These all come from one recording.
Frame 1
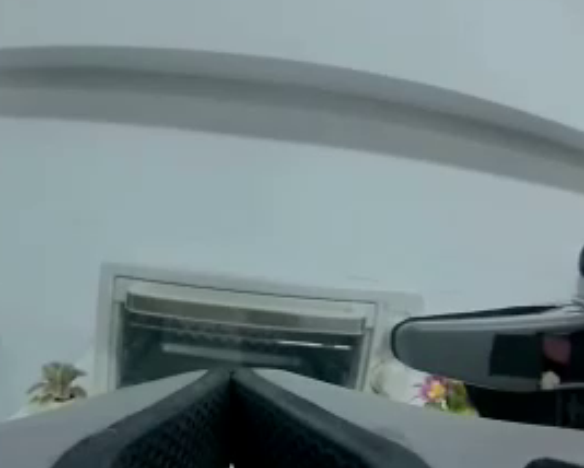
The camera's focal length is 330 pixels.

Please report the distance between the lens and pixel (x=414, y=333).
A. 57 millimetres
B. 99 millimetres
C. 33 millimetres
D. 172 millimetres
D. 172 millimetres
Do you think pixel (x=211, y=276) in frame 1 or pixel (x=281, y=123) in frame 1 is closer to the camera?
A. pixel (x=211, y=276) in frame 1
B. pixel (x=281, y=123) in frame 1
A. pixel (x=211, y=276) in frame 1
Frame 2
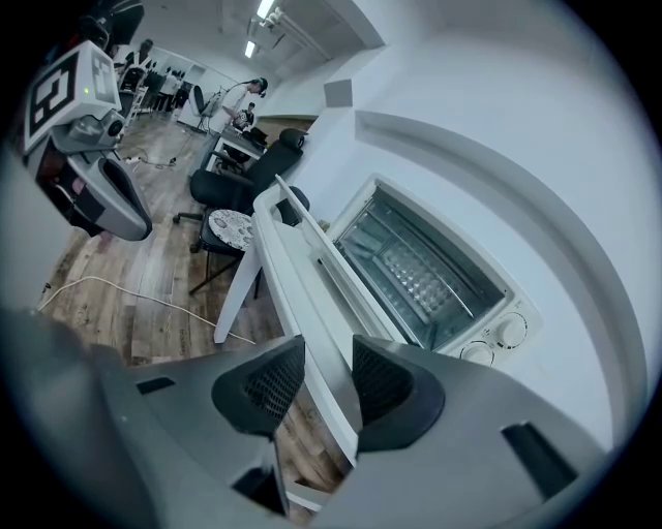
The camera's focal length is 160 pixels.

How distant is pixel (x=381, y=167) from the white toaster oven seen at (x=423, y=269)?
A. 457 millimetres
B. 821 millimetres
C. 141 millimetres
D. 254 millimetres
B. 821 millimetres
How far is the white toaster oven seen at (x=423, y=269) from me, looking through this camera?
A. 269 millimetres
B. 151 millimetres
A. 269 millimetres
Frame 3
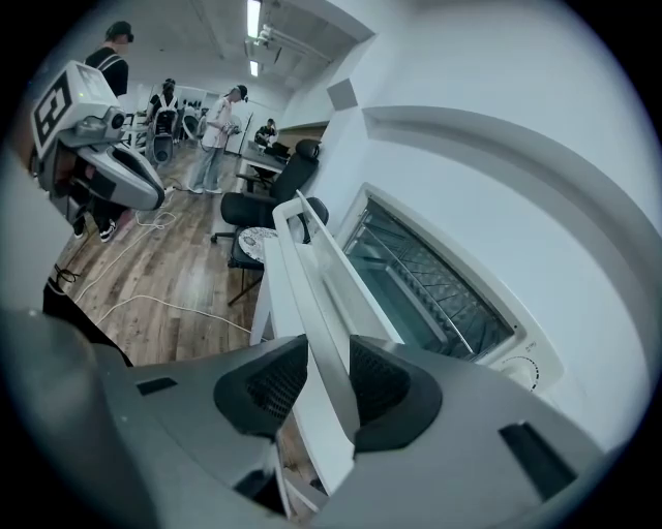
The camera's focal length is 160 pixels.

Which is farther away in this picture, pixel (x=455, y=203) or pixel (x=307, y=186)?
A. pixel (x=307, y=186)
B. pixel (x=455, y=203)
A. pixel (x=307, y=186)
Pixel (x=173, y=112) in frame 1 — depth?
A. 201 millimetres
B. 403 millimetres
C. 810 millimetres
C. 810 millimetres
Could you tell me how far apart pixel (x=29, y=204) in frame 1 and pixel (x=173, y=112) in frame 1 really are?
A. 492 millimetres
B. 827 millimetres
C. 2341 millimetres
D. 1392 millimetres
A. 492 millimetres
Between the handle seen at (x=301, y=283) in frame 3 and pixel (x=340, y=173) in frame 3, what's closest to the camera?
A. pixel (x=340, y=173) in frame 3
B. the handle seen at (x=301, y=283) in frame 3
B. the handle seen at (x=301, y=283) in frame 3
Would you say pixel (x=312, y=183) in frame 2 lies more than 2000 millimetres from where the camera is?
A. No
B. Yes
A. No
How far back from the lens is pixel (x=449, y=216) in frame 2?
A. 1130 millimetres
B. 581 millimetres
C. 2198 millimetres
B. 581 millimetres
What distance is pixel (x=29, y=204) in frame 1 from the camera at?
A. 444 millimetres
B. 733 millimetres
B. 733 millimetres
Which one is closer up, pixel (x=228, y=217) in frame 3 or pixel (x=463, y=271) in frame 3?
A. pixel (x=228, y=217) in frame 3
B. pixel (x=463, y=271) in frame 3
B. pixel (x=463, y=271) in frame 3
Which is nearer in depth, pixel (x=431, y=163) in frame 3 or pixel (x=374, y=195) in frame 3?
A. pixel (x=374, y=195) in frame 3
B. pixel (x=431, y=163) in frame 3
A. pixel (x=374, y=195) in frame 3
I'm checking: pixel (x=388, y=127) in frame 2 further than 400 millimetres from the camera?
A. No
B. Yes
B. Yes
